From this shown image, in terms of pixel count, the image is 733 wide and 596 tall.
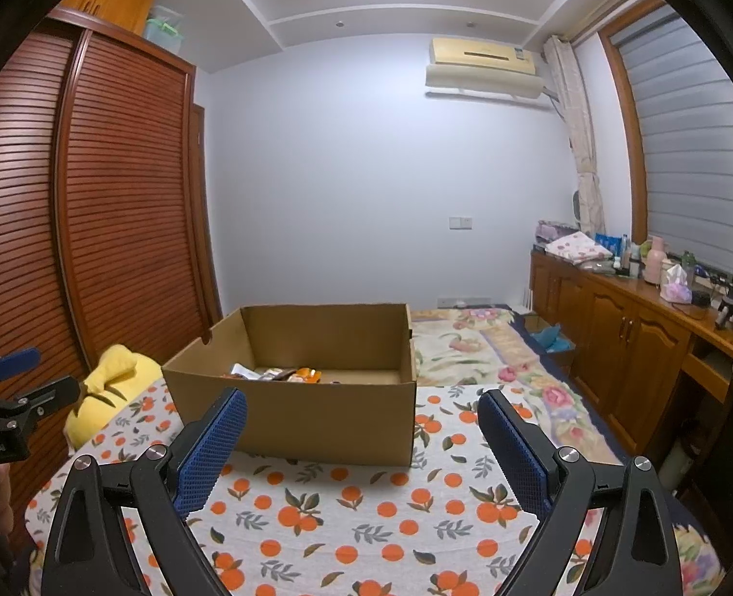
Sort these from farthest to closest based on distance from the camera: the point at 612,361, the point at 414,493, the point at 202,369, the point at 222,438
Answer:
1. the point at 612,361
2. the point at 202,369
3. the point at 414,493
4. the point at 222,438

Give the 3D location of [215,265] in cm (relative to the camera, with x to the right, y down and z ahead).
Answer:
(-126.8, -28.2, 228.0)

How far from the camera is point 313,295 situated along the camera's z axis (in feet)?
7.515

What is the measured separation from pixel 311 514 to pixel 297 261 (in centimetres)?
209.5

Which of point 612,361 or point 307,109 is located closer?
point 612,361

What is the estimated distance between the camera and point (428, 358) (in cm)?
109.7

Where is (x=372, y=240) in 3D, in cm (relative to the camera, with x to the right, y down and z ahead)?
(4.4, -41.5, 213.5)

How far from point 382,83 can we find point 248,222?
148.2cm

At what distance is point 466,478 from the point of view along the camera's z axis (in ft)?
0.911

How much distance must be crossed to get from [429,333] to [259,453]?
3.515 ft

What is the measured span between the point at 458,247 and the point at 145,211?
1.944m

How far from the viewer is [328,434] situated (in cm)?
29.7

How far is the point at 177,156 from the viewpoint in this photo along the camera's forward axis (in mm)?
1028

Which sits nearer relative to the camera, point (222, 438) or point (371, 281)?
point (222, 438)

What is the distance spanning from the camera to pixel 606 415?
1.094 meters

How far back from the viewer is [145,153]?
0.815 meters

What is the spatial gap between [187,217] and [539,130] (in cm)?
242.5

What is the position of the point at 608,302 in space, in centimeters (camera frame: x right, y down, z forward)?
(120.8, 1.1, 112.9)

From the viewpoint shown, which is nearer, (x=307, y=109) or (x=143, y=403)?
(x=143, y=403)

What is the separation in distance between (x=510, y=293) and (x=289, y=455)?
7.300 feet

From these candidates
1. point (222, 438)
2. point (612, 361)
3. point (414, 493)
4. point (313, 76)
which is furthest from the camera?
point (313, 76)

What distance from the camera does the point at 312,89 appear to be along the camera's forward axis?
182.4 cm

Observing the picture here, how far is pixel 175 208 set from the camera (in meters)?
1.066
